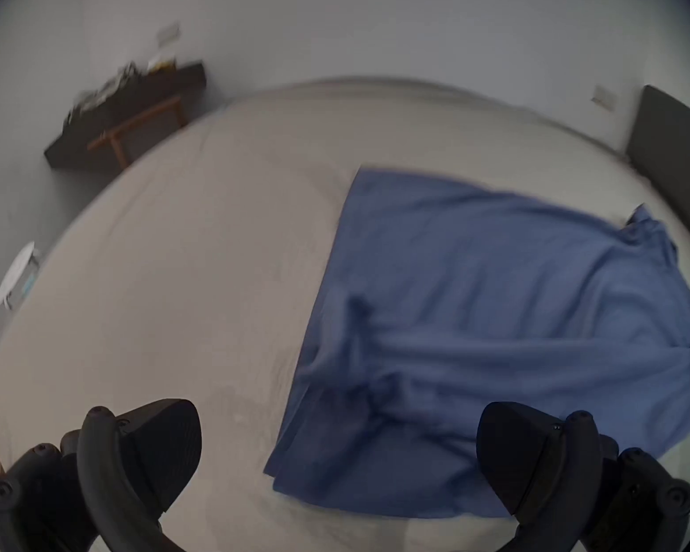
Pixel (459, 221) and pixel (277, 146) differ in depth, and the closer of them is pixel (459, 221).
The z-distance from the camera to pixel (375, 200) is 10.6 in.
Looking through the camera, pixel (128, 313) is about 7.3 in away.
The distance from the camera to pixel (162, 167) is 16.3 in.
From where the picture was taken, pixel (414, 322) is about 6.8 in away.
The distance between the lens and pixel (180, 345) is 6.5 in.
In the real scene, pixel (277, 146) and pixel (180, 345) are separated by 14.4 in, point to point.
